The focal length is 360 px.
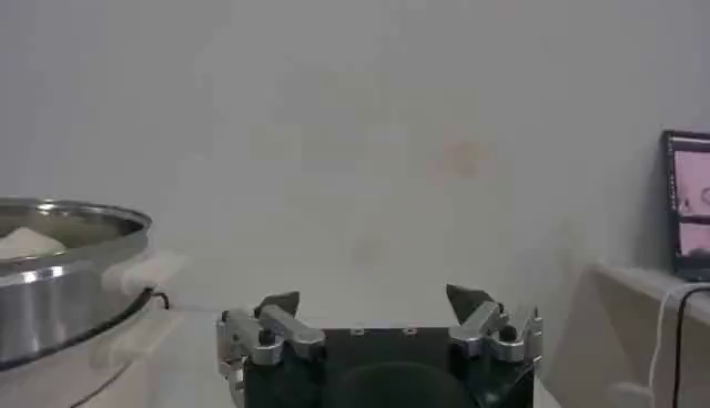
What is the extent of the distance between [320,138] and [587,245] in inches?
20.19

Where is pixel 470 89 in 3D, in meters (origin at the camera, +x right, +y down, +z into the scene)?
(0.188, -0.199, 0.598)

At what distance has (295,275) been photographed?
0.649 metres

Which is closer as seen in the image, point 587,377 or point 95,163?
point 95,163

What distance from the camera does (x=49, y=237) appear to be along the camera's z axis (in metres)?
0.406

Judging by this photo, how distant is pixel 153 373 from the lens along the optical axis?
0.477 metres

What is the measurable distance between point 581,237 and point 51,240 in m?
0.786

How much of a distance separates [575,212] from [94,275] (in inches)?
27.17

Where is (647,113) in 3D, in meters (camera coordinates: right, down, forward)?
(0.494, -0.163, 0.609)

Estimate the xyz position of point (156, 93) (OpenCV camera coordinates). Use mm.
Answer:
(-337, -194, 603)

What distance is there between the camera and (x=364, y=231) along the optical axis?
63.6 centimetres

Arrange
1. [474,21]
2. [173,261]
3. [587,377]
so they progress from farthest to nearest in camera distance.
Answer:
[587,377]
[474,21]
[173,261]

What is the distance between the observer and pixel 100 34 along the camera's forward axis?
589mm

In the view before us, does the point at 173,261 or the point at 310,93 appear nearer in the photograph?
the point at 173,261

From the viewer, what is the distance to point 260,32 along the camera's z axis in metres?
0.586

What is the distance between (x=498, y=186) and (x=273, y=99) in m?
0.411

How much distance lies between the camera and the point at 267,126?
1.998ft

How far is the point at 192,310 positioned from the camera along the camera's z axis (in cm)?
65.6

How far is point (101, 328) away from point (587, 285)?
73.1 centimetres

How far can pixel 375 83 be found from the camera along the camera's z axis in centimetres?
59.6

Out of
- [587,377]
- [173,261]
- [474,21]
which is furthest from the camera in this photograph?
[587,377]

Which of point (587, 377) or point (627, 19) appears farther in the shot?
point (587, 377)

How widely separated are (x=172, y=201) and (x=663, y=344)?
78.7 cm
